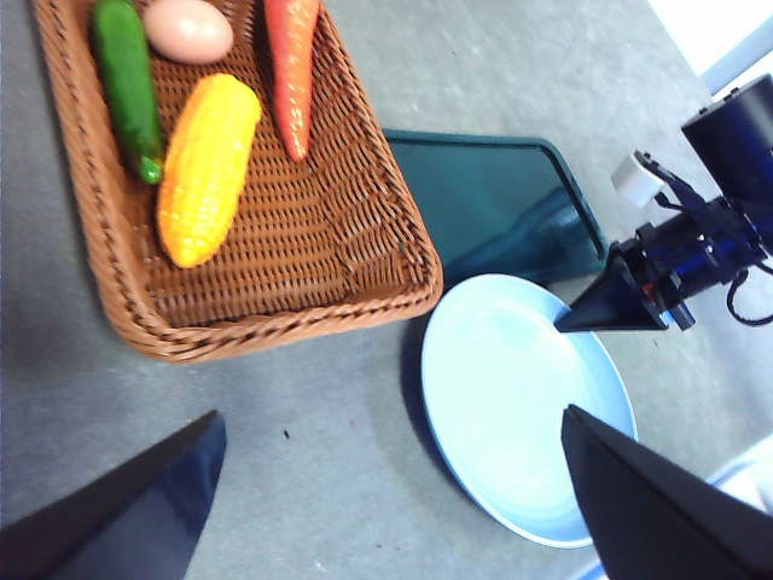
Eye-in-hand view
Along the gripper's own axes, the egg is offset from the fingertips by fourteen centimetres left, eleven centimetres up and thirty-one centimetres forward.
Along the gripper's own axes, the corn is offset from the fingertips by eleven centimetres left, three centimetres up and twenty-one centimetres forward.
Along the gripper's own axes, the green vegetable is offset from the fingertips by sixteen centimetres left, seven centimetres up and twenty-five centimetres forward.
